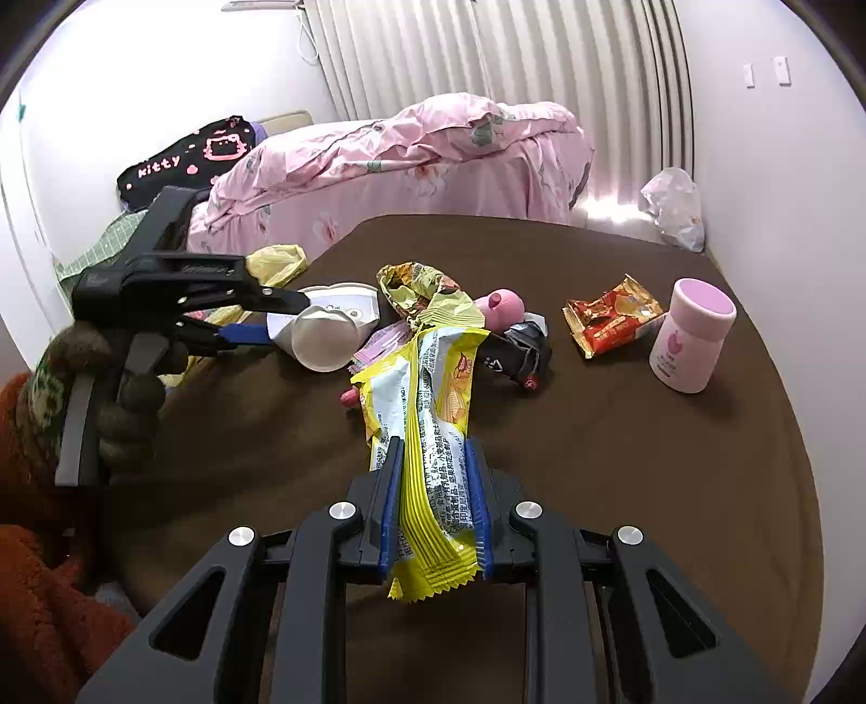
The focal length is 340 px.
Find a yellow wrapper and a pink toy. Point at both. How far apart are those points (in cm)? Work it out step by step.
Yellow wrapper: pixel (428, 412), depth ≈ 11.6 cm
Pink toy: pixel (504, 309), depth ≈ 22.5 cm
Offset in the image plane ≈ 7.4 cm
Depth offset = 22.5 − 11.6 = 10.9 cm
Straight-line distance = √(offset in the image plane² + depth offset²) = √(7.4² + 10.9²) = 13.2 cm
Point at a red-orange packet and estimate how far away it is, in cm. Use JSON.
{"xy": [612, 314], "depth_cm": 22.9}
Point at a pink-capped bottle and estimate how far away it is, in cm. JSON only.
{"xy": [693, 341], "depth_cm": 16.9}
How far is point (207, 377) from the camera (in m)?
0.253
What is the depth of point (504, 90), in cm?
165.9
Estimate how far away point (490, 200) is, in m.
0.537
